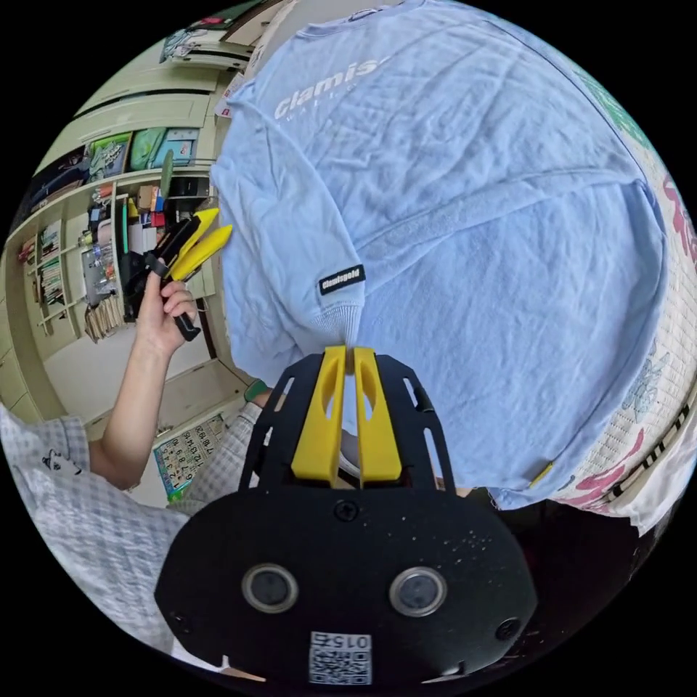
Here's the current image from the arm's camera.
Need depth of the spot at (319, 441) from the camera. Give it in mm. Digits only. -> 69
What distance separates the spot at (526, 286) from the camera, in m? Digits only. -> 0.12
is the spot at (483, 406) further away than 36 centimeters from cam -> no
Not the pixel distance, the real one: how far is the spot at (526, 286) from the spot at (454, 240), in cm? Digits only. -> 7
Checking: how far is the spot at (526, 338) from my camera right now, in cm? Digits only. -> 14
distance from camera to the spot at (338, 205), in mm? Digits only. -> 177
